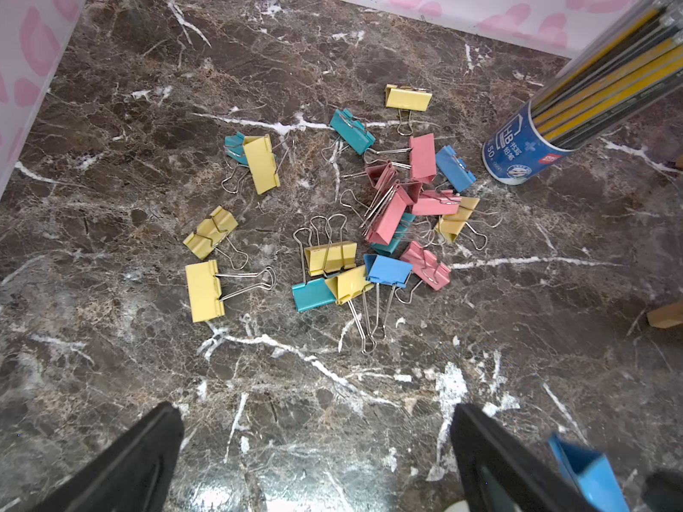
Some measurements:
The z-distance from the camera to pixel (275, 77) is 33.9 cm.
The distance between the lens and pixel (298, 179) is 31.7 cm.
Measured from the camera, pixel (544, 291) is 34.5 cm away.
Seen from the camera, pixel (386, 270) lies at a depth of 28.7 cm.
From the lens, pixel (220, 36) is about 33.8 cm away.
